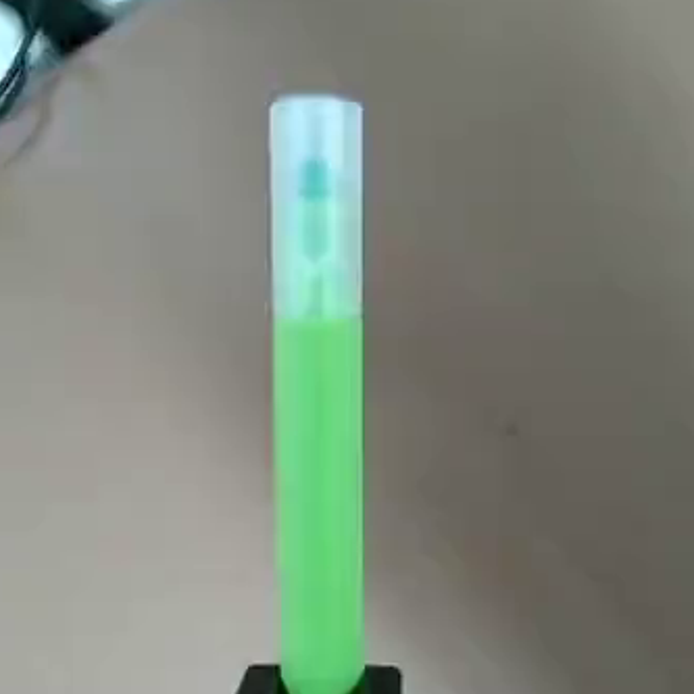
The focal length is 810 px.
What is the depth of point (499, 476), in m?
0.415
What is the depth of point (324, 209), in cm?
12.8
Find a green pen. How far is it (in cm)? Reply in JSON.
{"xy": [315, 128], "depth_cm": 12.4}
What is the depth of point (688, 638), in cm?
41.0
